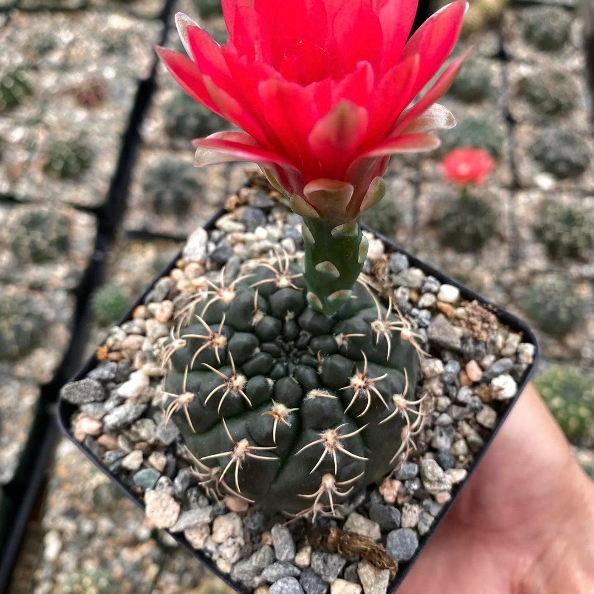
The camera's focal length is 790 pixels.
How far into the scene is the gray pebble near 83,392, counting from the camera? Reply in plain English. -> Roughly 185 mm.
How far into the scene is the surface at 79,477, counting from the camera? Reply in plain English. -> Roughly 257 mm.
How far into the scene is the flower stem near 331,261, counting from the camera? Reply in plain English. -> Roughly 142 mm.
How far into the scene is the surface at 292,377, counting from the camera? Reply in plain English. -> Roughly 151 mm.
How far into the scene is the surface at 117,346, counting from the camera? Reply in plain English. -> Roughly 194 mm.
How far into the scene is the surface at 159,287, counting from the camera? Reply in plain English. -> Roughly 202 mm.
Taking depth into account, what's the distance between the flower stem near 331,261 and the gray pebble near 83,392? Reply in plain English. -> Estimated: 77 mm.
